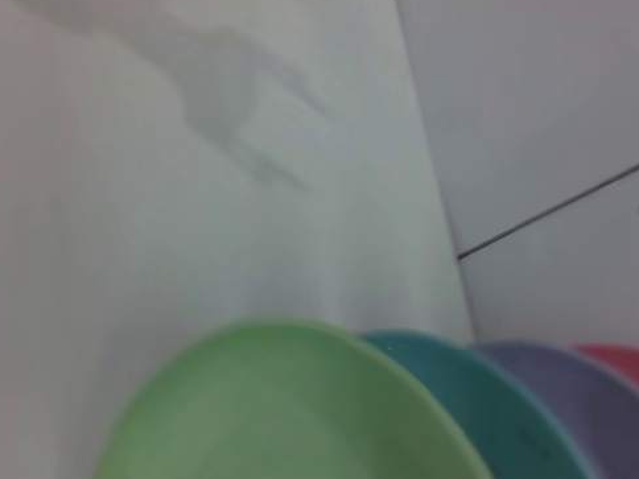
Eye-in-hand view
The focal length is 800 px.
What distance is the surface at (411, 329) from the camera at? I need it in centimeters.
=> 51.7
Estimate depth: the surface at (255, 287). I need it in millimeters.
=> 445
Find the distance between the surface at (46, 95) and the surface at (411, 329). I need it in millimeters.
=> 259
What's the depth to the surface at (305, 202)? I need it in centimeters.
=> 49.9
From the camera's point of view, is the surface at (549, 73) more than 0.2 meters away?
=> yep
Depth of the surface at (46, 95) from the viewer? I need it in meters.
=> 0.407
